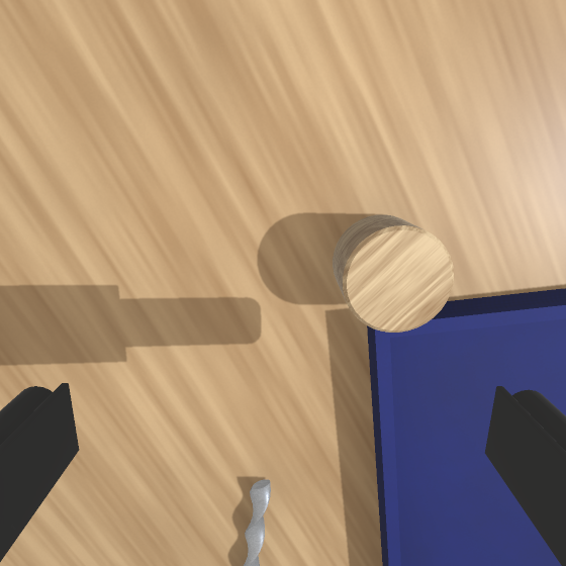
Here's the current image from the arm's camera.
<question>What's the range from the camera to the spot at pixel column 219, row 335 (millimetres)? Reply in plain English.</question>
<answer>The camera is separated from the spot at pixel column 219, row 335 by 171 mm.</answer>
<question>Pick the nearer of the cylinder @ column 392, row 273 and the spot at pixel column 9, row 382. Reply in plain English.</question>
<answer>Of the cylinder @ column 392, row 273 and the spot at pixel column 9, row 382, the lower depth value goes to the cylinder @ column 392, row 273.</answer>
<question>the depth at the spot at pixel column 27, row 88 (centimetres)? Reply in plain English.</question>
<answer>Looking through the camera, the spot at pixel column 27, row 88 is about 14.5 cm away.</answer>
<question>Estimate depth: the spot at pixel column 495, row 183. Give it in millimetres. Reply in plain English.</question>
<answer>The camera sees the spot at pixel column 495, row 183 at a depth of 154 mm.</answer>
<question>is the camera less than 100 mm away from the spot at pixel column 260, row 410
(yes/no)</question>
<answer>No</answer>
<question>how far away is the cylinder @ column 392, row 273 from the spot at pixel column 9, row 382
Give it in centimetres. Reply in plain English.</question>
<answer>A string stretched from the spot at pixel column 9, row 382 to the cylinder @ column 392, row 273 would measure 16.5 cm.</answer>
